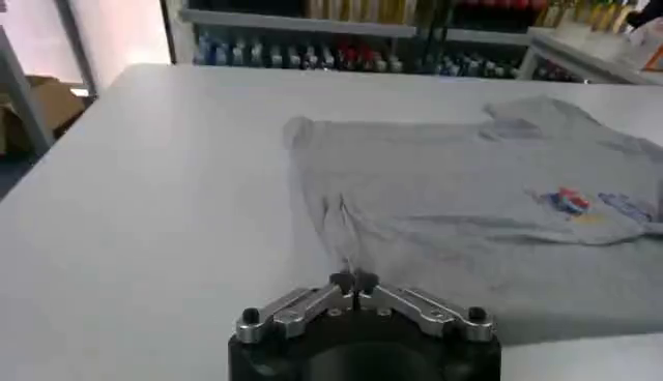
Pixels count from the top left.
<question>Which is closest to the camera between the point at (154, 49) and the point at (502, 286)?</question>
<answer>The point at (502, 286).</answer>
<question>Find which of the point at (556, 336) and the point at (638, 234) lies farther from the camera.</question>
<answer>The point at (638, 234).</answer>
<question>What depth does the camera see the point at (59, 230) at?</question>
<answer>About 28.6 cm.</answer>
